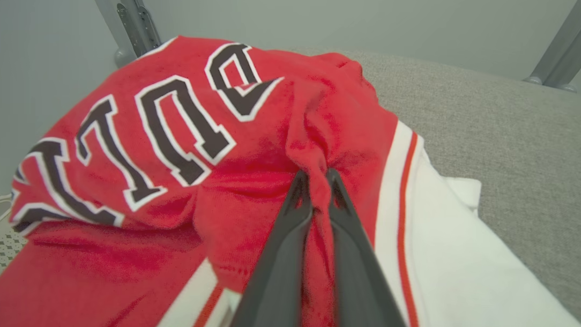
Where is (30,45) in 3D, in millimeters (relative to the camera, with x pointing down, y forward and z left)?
(-184, 412, 406)

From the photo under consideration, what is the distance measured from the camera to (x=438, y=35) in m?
0.485

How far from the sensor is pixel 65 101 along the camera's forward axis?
0.484 metres

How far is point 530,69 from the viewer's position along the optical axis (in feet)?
1.497

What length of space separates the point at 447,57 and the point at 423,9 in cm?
10.8

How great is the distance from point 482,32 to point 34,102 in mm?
792

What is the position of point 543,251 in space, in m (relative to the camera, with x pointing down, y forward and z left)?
(0.044, 0.117, -0.126)

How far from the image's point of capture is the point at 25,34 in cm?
40.1

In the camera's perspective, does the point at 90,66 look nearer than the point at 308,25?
Yes

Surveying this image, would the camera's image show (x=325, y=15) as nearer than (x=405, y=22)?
No

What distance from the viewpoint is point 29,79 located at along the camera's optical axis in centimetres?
42.4

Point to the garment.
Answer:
(181, 139)

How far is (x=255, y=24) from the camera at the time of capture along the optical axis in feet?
2.083

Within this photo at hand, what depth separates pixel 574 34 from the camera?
0.390m

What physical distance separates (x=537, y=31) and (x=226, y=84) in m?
0.577

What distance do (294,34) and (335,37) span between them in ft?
0.328

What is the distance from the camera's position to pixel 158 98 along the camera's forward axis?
135mm

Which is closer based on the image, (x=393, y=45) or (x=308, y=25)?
(x=393, y=45)
